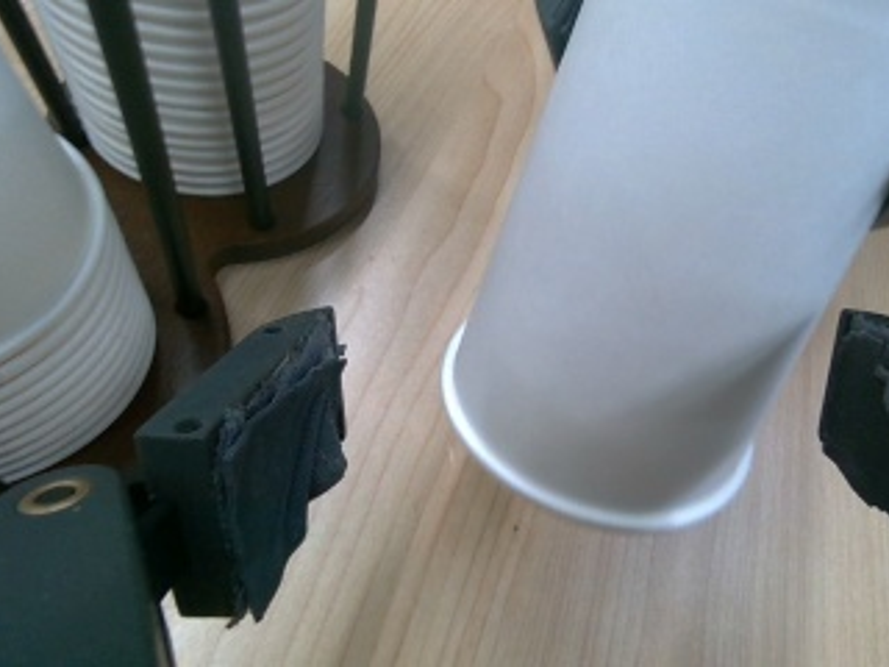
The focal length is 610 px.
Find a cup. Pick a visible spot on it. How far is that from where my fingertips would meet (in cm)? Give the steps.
Where the fingertips would meet: pixel (573, 373), depth ≈ 11.4 cm
Cup: pixel (737, 115), depth ≈ 8.2 cm
Forward = object depth − fingertip depth = 8.2 − 11.4 = -3.2 cm
Right of the fingertips ≈ 2.0 cm
Down from the fingertips ≈ -3.7 cm
Straight-line distance = √(forward² + right² + down²) = √((-3.2)² + 2.0² + (-3.7)²) = 5.3 cm
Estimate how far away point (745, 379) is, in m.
0.104
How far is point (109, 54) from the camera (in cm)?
10.6
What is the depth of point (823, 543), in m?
0.208
